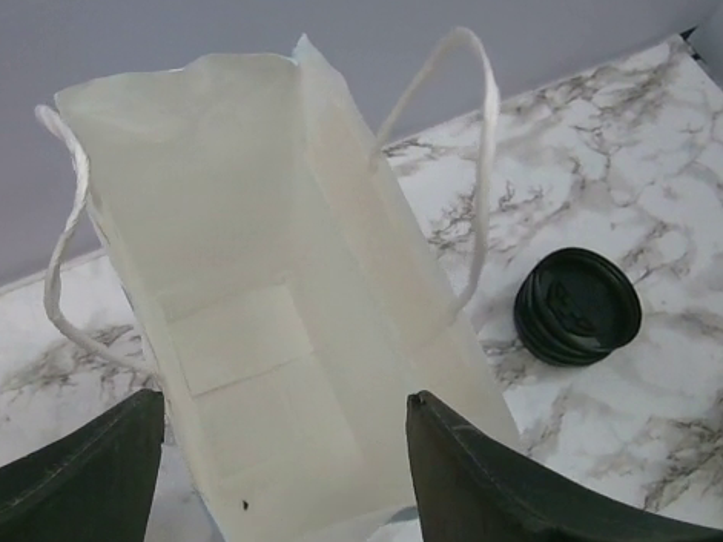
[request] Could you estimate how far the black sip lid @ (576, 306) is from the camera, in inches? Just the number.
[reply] 19.2
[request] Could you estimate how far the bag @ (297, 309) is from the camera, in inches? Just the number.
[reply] 20.3
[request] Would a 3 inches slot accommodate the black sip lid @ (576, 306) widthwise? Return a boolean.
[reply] false
